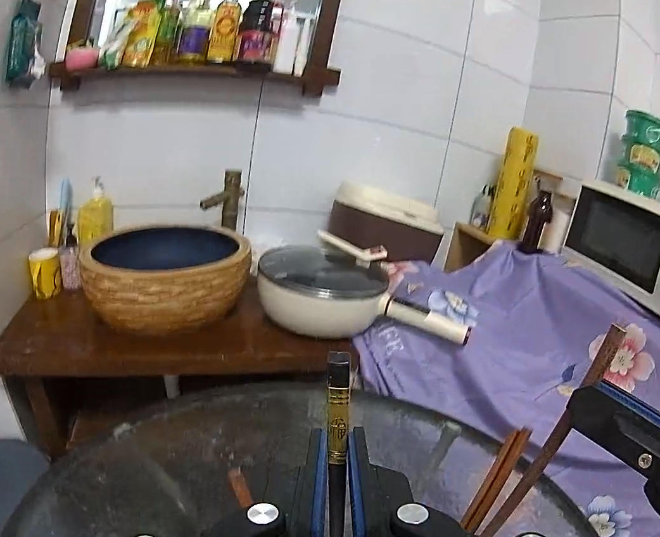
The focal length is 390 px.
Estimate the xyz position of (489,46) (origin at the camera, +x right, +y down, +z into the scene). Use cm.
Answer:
(52.0, -77.7, 108.5)

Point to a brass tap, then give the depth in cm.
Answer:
(227, 201), 96.4 cm

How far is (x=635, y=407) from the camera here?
0.324ft

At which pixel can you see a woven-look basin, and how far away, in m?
(166,283), 0.644 m

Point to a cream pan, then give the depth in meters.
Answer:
(322, 299), 0.729 meters

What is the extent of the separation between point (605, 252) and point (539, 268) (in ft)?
0.62

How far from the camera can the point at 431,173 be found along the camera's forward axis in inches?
47.32

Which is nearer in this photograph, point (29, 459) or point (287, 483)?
point (287, 483)

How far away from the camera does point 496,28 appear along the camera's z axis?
1.06 m

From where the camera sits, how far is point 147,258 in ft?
2.91

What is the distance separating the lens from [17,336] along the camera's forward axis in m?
0.62

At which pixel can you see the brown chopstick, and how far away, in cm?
(608, 350), 11.4 cm

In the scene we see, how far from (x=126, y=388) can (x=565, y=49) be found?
1.69m

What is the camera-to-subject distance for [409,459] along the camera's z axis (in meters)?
0.50

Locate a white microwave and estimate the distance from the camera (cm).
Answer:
[638, 248], 71.3 cm

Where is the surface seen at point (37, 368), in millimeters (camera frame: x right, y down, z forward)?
(-568, 162, 575)

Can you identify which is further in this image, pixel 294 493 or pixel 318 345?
pixel 318 345

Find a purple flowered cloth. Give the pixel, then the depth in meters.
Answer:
(531, 343), 0.819 meters

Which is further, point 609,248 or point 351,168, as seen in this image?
point 351,168

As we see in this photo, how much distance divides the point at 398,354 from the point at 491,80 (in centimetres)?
98.5

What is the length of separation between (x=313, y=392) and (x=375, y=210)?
48.1 cm

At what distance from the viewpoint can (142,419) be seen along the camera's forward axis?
1.635 ft

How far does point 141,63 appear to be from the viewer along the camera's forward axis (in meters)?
0.77
